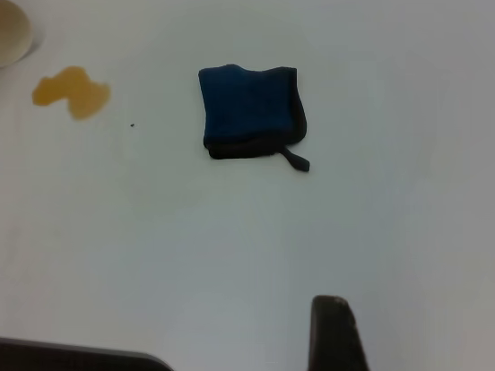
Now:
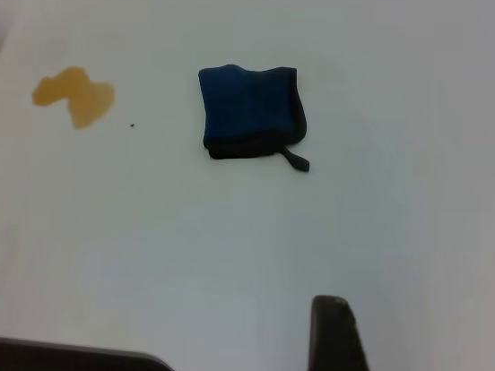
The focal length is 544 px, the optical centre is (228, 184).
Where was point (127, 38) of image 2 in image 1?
[127, 37]
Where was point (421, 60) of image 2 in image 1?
[421, 60]
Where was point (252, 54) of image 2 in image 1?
[252, 53]
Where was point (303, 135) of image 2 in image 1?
[303, 135]
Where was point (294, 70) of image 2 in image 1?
[294, 70]
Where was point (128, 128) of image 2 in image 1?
[128, 128]
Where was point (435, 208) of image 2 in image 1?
[435, 208]
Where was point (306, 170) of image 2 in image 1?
[306, 170]
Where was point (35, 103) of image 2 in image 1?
[35, 102]
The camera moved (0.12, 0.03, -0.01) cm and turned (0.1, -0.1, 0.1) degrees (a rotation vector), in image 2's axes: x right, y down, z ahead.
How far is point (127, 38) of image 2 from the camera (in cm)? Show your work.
In image 1: (127, 37)
Lens distortion: small
Corrected for the turn = (127, 37) rotated by (-0.1, 0.1, -0.1) degrees = (128, 38)
Parallax in x = 128 - 127 = 1 px, too small to triangulate
Depth by eye: about 67.1 cm
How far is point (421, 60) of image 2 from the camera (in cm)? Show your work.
In image 1: (421, 60)
Lens distortion: small
Corrected for the turn = (421, 60) rotated by (-0.1, 0.1, -0.1) degrees = (422, 61)
Parallax in x = 422 - 421 = 1 px, too small to triangulate
Depth by eye: about 62.4 cm
